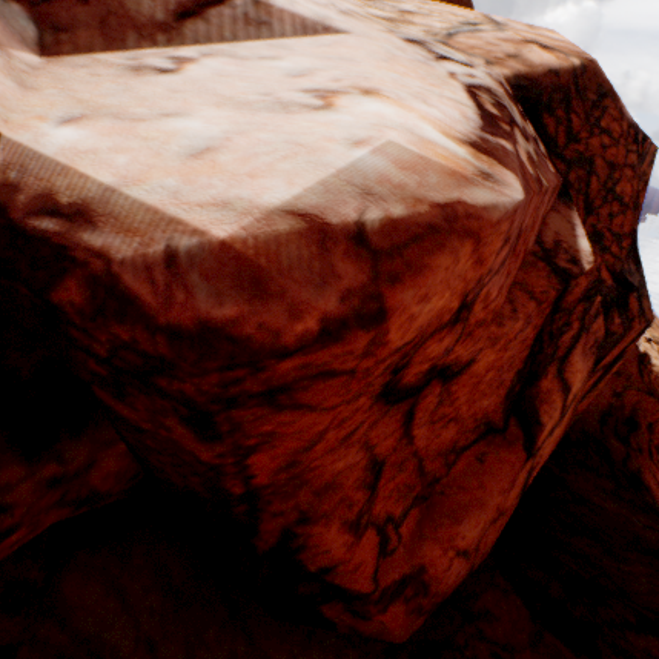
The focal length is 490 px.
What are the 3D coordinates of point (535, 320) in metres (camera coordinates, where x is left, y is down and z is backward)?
(-2.80, -0.13, -6.43)

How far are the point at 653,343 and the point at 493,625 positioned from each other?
45.1 ft

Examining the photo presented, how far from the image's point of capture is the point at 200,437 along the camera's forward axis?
381cm

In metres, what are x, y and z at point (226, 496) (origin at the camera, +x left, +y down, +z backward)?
(0.88, 1.45, -4.58)

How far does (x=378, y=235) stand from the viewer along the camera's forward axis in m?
3.55

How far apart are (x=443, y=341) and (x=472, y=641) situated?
449 centimetres

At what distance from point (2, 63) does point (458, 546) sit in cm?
758

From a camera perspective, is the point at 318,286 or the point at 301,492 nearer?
the point at 318,286

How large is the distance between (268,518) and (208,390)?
222 cm

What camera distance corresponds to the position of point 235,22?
6.46 m

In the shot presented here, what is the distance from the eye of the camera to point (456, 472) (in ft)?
22.0

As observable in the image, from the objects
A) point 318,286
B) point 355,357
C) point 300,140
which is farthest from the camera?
point 300,140

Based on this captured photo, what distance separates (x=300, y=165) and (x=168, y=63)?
3.13 m

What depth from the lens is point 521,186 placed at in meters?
4.42

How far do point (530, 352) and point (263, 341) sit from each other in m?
4.94

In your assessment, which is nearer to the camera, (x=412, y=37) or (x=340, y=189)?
(x=340, y=189)

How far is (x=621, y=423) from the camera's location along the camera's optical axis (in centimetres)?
1410

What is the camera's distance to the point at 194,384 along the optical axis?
3.36m

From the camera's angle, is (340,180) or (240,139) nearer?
(340,180)

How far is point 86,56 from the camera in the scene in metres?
5.65

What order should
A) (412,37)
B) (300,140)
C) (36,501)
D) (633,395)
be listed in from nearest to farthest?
(300,140) < (36,501) < (412,37) < (633,395)

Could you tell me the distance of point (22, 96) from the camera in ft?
15.7

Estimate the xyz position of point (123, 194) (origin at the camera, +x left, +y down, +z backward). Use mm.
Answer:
(1445, -973, -3557)
